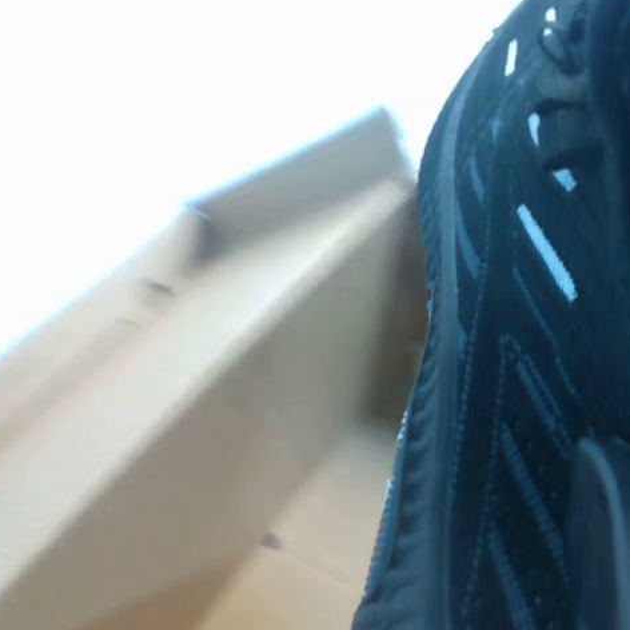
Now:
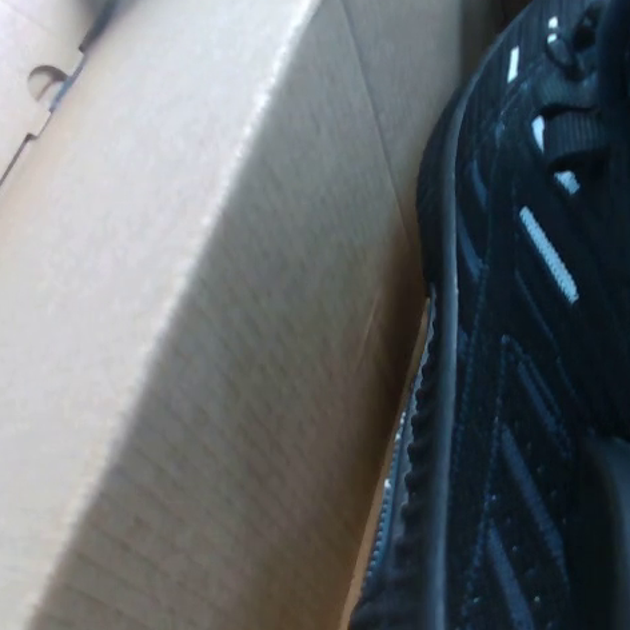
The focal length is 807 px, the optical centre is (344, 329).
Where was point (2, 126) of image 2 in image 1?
[113, 313]
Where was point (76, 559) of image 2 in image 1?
[40, 568]
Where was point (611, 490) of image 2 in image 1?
on the gripper
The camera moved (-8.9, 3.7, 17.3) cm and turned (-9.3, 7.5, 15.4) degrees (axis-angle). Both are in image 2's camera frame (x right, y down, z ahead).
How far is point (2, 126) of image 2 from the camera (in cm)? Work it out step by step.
In image 1: (113, 313)
Lens distortion: small
Without the rotation = (113, 313) rotated by (9.3, -7.5, -15.4) degrees = (-22, 259)
Shift in y = 259 − 126 = 133 px
Pixels from centre = 259 − 329 = -70 px
Depth = (focal length × move down − pixels from centre × move ahead) / shift = (807 × 3.7 − (-70) × 17.3) / 133 = (2985.9 − (-1211)) / 133 = 4196.9 / 133 = 31.6 cm
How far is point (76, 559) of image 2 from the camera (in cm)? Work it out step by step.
In image 1: (40, 568)
Lens distortion: small
Without the rotation = (40, 568) rotated by (9.3, -7.5, -15.4) degrees = (-10, 527)
Shift in x = -10 − 76 = -86 px
Pixels from centre = -10 − 344 = -354 px
Depth = (focal length × move right − pixels from centre × move ahead) / shift = (807 × (-8.9) − (-354) × 17.3) / (-86) = (-7182.3 − (-6124.2)) / (-86) = -1058.1 / (-86) = 12.3 cm
